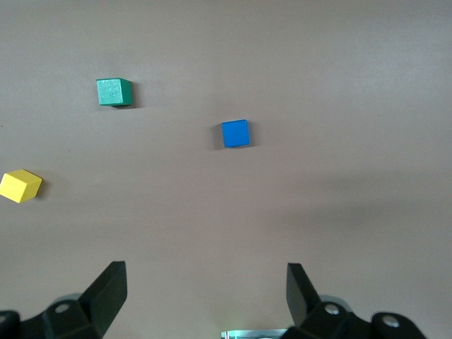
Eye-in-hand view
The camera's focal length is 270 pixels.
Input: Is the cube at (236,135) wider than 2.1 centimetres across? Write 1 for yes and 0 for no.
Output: 1
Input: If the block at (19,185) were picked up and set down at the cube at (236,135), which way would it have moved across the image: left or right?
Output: right
